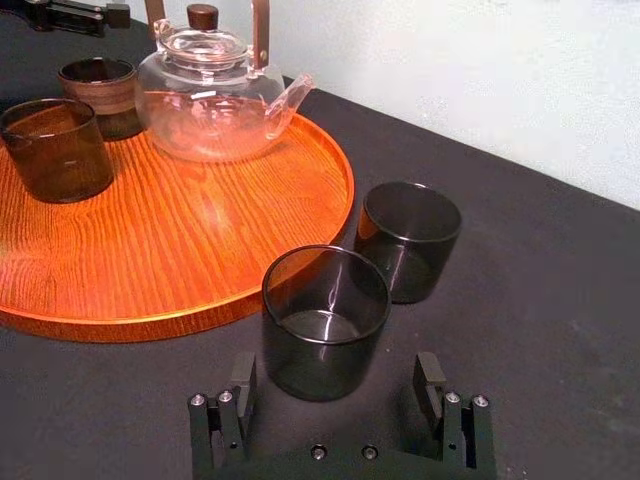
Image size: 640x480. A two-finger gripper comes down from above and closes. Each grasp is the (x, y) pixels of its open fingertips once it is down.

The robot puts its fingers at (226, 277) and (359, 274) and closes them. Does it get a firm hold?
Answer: No

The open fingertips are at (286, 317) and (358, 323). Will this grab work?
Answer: No

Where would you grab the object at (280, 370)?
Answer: [[243, 311], [400, 335]]

